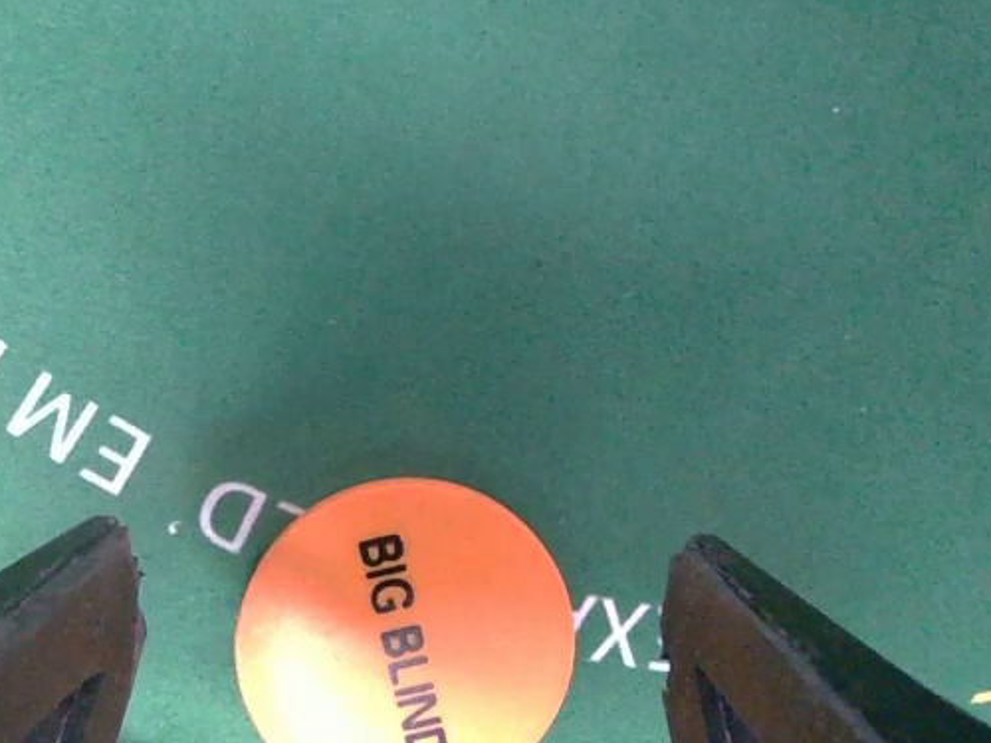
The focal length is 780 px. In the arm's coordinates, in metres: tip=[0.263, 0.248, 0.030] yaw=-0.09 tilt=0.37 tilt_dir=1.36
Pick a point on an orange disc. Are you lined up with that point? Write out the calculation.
Orange disc: pixel (407, 640)
Going straight down, the gripper lands at: (406, 531)
Error right in the image ≈ 0.000 m
Error up in the image ≈ -0.016 m
Image right, in the arm's axes = (cos(yaw), sin(yaw)) = (cos(-0.09), sin(-0.09)) = (0.996, -0.090)
Image up, in the arm's axes = (-sin(yaw), cos(yaw)) = (0.090, 0.996)
Move = error right × image right + error up × image up = 0.000 × (0.996, -0.090) + (-0.016) × (0.090, 0.996) = (-0.001, -0.016) m
Target = tip + move = (0.263, 0.248) + (-0.001, -0.016) = (0.262, 0.232) m
Distance to move = √((-0.001)² + (-0.016)²) = 0.016 m
Lined up (within 0.02 m)? 0.016 < 0.02, so yes
